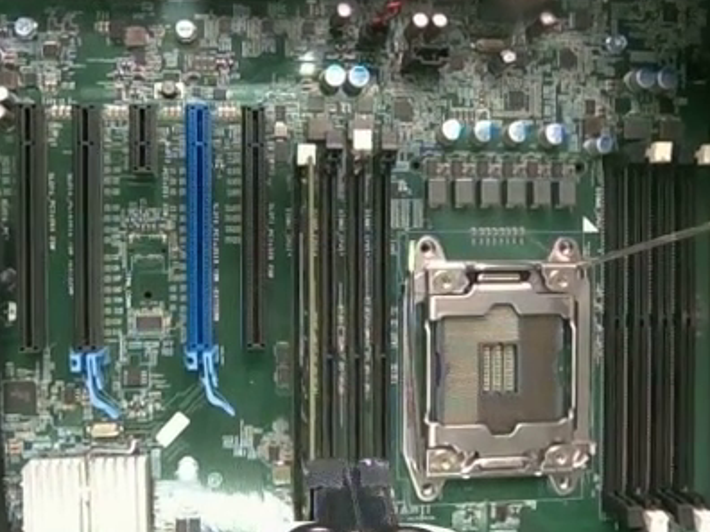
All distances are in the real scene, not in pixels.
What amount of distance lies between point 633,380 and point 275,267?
0.149m

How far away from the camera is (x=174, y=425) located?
26.3 centimetres

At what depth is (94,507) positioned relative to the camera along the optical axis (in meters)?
0.251

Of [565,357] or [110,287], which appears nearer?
[110,287]

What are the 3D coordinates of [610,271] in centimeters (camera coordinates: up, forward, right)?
(-0.2, 28.6, 10.0)

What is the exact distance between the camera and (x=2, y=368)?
25.1 centimetres

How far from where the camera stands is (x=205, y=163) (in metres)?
0.253

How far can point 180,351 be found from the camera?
263mm

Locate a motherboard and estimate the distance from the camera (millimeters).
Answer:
(162, 260), 261 millimeters

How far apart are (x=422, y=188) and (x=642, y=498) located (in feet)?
0.490

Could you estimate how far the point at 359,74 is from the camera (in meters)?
0.264

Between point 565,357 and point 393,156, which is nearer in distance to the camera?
point 393,156

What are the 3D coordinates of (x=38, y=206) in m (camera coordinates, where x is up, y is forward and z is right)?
(0.022, 0.249, -0.116)

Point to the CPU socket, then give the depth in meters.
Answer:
[493,368], 0.282 meters

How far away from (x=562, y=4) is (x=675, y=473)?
0.639ft

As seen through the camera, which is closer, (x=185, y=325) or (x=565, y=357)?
(x=185, y=325)

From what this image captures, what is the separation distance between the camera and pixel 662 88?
289 mm

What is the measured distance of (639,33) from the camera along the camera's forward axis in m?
0.291

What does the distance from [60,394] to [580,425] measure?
202mm
